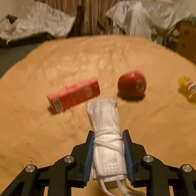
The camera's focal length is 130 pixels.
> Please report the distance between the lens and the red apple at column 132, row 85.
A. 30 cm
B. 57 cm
A
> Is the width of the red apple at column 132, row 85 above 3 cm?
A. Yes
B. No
A
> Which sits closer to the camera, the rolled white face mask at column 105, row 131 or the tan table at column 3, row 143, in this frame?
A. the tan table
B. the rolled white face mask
B
